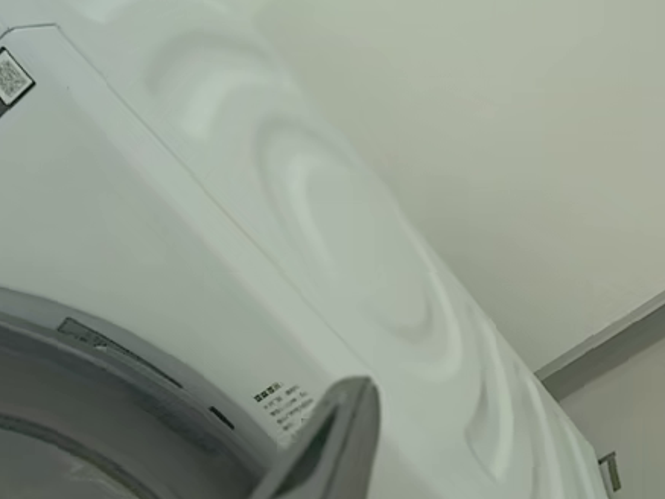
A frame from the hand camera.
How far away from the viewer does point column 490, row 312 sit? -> 102 centimeters.
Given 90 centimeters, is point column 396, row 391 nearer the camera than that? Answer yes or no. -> Yes.
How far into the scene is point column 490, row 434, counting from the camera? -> 61 centimeters.
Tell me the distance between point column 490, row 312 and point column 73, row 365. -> 69 centimeters.
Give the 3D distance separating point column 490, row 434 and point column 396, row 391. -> 14 centimeters.
